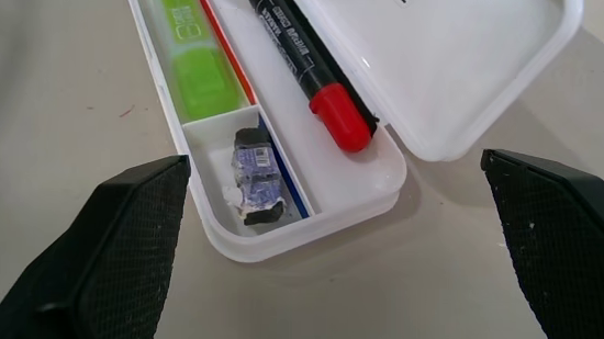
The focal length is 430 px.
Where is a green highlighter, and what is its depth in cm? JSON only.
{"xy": [209, 87], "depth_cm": 20.5}
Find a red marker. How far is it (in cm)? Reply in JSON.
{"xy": [331, 101], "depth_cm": 20.6}
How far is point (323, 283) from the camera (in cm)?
16.6
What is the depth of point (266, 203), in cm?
17.1
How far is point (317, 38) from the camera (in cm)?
23.0
